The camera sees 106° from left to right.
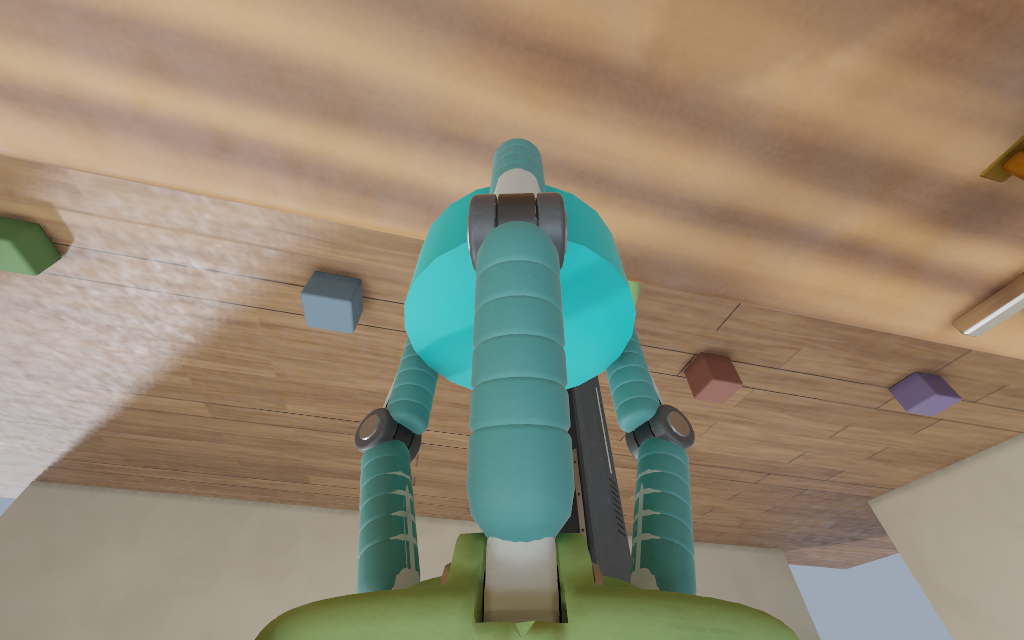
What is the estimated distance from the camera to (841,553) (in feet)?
10.807

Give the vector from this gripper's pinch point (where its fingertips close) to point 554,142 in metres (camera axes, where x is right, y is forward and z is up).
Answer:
(0.019, 0.069, 0.083)

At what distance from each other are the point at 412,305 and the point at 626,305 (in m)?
0.062

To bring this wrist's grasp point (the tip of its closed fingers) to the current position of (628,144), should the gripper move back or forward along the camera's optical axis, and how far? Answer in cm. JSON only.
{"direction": "forward", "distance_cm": 6.9}

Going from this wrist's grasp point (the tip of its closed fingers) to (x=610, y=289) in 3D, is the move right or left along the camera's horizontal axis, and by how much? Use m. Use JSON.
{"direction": "right", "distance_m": 0.024}

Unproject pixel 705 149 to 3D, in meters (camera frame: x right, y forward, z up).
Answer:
(0.102, 0.203, 0.090)

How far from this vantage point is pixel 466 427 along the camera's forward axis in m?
1.909

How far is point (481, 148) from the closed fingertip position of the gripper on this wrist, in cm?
11.0

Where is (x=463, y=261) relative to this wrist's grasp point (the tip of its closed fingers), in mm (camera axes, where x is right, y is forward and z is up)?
(-15, -32, 6)

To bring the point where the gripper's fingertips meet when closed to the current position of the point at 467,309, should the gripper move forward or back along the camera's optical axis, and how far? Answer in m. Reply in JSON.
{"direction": "back", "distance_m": 0.020}

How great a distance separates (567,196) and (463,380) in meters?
0.071

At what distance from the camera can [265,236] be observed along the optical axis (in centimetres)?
115.2

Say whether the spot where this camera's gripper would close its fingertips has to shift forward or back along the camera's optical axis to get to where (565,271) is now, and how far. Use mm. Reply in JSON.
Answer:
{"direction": "back", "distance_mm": 30}

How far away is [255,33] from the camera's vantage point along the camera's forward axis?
0.559ft

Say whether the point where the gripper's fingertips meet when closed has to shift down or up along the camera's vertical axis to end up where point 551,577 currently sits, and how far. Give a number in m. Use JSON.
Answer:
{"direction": "down", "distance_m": 0.037}

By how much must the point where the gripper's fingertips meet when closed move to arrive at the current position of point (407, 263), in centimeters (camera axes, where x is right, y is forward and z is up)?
(-33.2, 108.3, 16.8)

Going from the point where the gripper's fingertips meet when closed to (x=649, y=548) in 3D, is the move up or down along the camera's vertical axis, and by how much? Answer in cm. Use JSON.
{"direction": "down", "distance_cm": 6.1}

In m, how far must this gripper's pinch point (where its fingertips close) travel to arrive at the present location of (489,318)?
0.079

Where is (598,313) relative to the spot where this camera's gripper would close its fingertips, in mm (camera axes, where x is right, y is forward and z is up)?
(23, -19, -7)

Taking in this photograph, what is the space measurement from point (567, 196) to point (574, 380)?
6.2 centimetres
